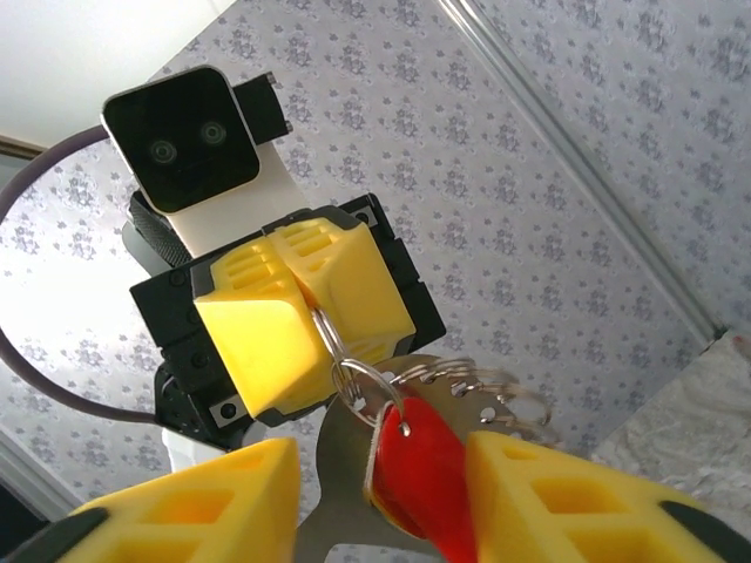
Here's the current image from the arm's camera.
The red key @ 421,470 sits 0.009 m from the gripper's fingertips.
